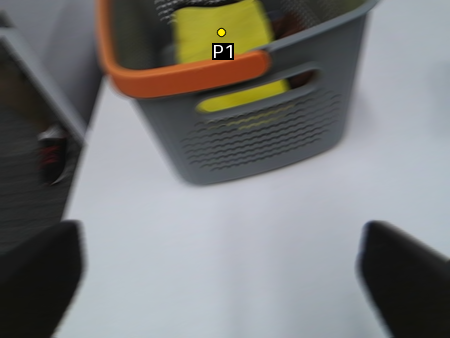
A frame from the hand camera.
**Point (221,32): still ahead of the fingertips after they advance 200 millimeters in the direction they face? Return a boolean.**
True

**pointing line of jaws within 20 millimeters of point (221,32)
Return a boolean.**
False

